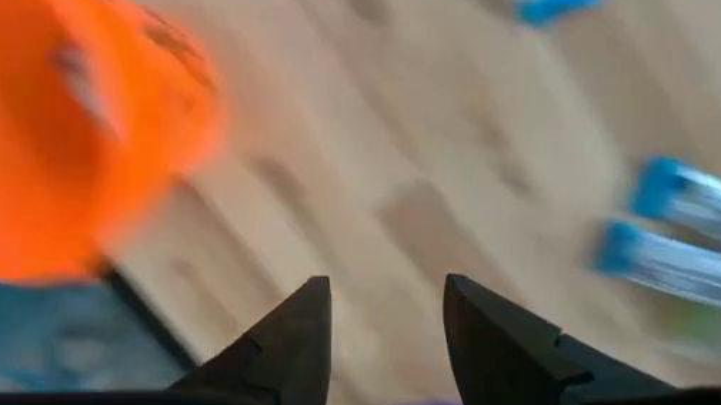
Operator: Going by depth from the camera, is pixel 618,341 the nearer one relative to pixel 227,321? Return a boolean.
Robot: true
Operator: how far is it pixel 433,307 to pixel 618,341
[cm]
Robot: 11.6
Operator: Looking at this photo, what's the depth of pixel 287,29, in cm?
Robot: 26.9
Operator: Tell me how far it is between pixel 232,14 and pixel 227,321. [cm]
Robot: 21.0
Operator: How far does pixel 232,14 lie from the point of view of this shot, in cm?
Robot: 27.2
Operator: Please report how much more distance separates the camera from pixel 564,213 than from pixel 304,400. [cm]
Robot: 20.0
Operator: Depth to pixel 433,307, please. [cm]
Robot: 30.4
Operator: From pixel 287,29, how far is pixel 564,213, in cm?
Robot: 19.3
